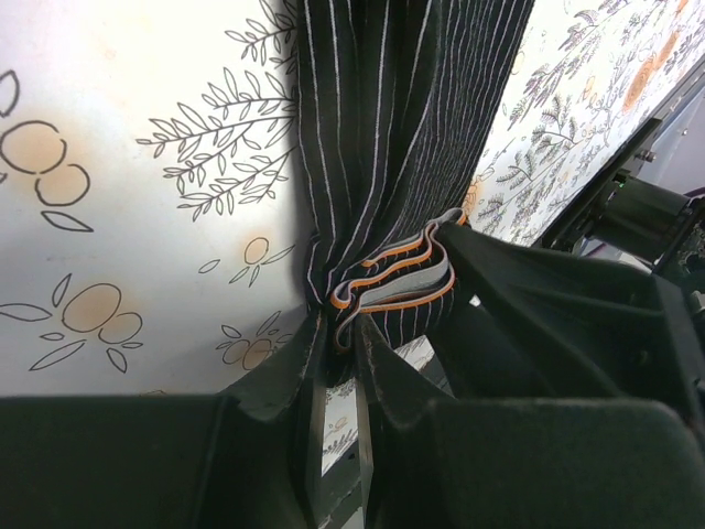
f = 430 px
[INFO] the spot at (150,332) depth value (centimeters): 10.9
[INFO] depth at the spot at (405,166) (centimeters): 13.4
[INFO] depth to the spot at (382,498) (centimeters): 6.6
